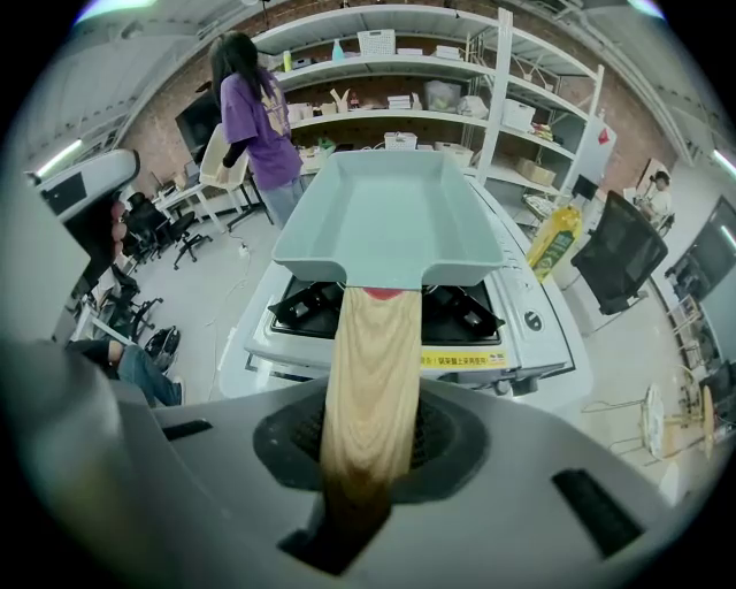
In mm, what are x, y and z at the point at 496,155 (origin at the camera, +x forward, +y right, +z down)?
(1421, 1427, -1529)

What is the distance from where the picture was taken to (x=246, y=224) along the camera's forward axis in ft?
6.700

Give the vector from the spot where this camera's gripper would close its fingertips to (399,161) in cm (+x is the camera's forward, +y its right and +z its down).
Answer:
(7.7, 4.2, -21.0)

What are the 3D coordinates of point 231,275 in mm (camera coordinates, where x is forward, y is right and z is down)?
(1504, -1441, -146)

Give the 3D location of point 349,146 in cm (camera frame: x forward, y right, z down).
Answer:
(137.6, -21.3, -137.0)

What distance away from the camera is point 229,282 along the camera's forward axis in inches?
57.22

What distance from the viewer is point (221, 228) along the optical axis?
6.336 feet

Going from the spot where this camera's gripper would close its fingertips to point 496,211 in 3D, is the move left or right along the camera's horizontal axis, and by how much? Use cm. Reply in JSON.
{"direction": "right", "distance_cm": 37.7}

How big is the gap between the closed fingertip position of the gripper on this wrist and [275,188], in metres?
1.034

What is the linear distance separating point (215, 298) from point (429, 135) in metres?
2.749

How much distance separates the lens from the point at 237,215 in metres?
2.272

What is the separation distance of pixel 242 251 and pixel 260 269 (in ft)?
1.419

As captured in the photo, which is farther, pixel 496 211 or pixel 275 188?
pixel 275 188

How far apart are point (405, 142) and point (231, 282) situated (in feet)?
6.577

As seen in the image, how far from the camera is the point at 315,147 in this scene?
1222mm

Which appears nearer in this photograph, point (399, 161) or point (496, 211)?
point (399, 161)

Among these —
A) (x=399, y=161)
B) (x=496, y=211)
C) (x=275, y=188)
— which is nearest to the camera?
(x=399, y=161)

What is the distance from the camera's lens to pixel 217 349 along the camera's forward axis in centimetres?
105.9

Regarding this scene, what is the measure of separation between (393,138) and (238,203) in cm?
257.3

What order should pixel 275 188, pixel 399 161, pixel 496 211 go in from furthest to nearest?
pixel 275 188
pixel 496 211
pixel 399 161

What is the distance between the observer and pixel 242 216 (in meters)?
2.037

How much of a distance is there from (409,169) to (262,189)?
3.123 feet

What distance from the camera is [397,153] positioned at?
0.176 m

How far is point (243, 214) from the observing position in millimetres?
2046

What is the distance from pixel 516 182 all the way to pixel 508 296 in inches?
73.33
